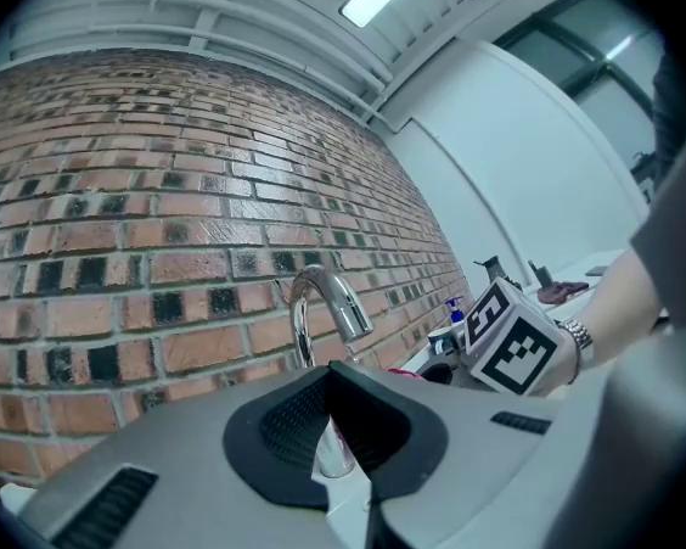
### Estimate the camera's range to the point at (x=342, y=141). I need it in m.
0.828 meters

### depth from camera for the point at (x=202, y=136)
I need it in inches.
12.2 inches

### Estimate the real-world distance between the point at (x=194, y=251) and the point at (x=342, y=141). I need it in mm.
912 millimeters

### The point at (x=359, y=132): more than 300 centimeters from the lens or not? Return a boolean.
false

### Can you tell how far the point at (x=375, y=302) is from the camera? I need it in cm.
45.8 centimeters

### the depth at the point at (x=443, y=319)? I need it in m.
0.697 meters

